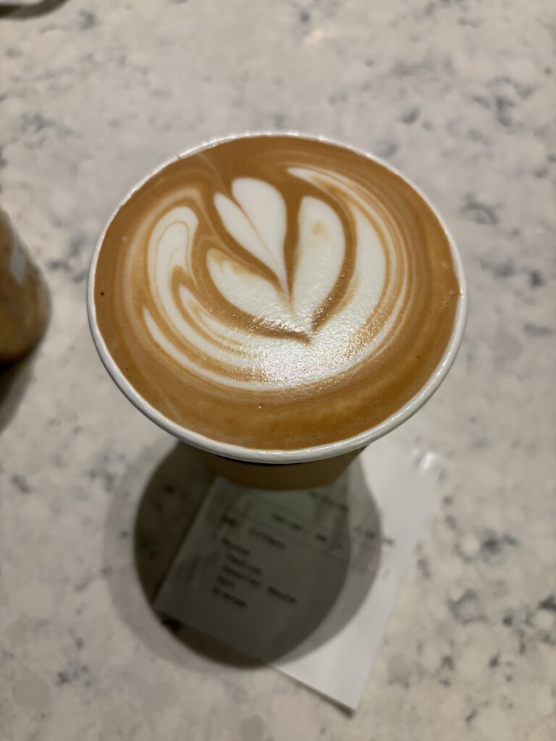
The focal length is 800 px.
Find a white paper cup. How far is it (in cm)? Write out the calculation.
Location: (282, 460)
Edges: (143, 412), (460, 341)
Size in pixels = √((460 − 143)² + (412 − 341)²) = 325 px
True size ≈ 7.6 cm
Distance = focal length × true size / size in pixels = 800 × 7.6 / 325 = 18.7 cm
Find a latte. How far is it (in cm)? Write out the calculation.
Location: (274, 292)
Edges: (93, 286), (458, 296)
Size in pixels = √((458 − 93)² + (296 − 286)²) = 365 px
True size ≈ 9.0 cm
Distance = focal length × true size / size in pixels = 800 × 9.0 / 365 = 19.7 cm
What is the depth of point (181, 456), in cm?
26.0
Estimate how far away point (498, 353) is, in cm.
27.3
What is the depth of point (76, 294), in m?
0.288
